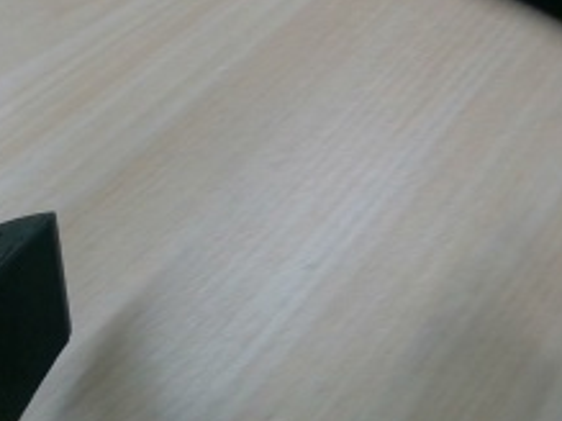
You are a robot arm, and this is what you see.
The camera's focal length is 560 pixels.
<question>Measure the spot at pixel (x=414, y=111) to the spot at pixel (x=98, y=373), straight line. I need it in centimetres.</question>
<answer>9.5</answer>
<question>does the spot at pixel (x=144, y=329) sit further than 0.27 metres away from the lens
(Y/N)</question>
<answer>N.</answer>
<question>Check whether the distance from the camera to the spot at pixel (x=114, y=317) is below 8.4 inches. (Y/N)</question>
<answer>Y.</answer>
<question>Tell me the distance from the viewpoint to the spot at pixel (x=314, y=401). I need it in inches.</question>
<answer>4.2</answer>
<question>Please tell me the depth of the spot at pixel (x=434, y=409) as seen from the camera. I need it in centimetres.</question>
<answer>10.7</answer>
